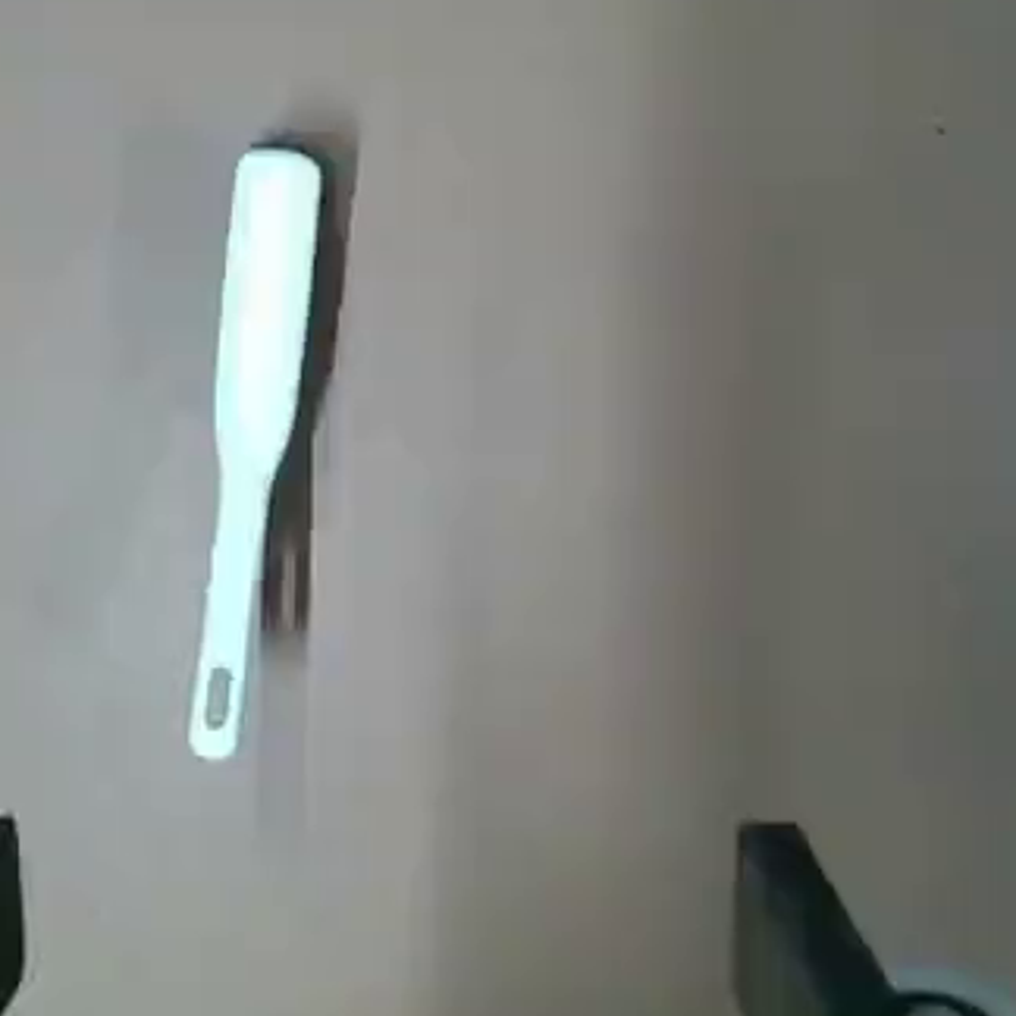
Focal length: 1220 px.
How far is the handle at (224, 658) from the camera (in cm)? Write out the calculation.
Actual size ~ 12.6 cm
Opposite edges: (212, 760), (246, 487)
Size in pixels = sqrt((246 - 212)**2 + (760 - 487)**2) = 275 px
Distance from the camera = focal length * actual size / size in pixels = 1220 * 12.6 / 275 = 55.9 cm
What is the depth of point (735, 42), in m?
0.58
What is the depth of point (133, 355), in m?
0.61
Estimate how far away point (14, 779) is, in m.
0.65
